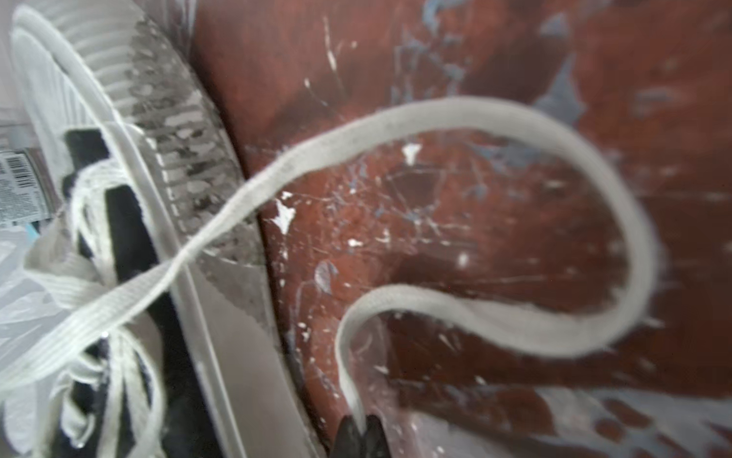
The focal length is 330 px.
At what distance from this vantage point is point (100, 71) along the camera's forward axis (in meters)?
0.089

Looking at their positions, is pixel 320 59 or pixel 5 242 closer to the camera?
pixel 320 59

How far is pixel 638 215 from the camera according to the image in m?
0.053

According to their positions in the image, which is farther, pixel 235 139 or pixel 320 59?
pixel 235 139

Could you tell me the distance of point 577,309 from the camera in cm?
6.2

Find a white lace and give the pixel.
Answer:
(534, 119)

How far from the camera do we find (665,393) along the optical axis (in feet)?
0.189

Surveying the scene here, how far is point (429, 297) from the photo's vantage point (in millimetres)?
81

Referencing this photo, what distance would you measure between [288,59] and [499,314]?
7.9cm

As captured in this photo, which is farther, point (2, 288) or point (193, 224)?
point (2, 288)

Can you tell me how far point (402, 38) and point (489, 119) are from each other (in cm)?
2.4

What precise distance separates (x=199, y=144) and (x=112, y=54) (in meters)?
0.030

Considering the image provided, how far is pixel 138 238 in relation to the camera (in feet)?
0.296

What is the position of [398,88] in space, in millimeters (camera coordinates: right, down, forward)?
(7, -28, 72)

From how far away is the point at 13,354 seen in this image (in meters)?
0.558

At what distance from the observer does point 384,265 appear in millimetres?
88

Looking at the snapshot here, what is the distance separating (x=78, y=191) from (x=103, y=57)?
35mm

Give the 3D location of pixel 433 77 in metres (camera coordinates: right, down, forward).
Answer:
(0.013, -0.028, 0.066)
